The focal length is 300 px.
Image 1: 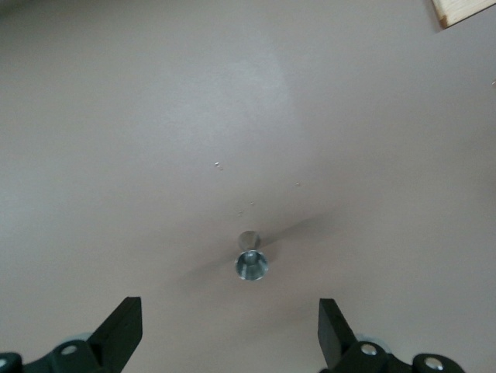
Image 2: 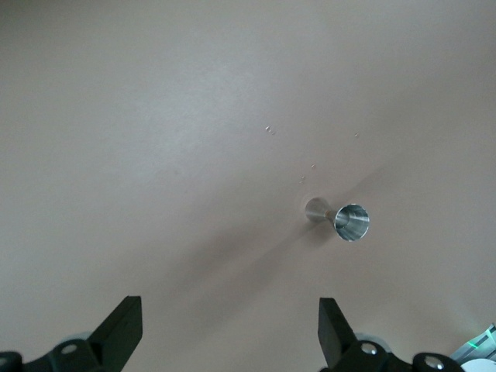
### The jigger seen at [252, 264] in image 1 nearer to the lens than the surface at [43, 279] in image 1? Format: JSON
{"answer": true}

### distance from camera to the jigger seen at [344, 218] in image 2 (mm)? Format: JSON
{"answer_mm": 390}

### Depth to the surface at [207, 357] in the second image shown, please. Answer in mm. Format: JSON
{"answer_mm": 472}

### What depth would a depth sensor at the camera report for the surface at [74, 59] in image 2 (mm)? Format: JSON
{"answer_mm": 408}

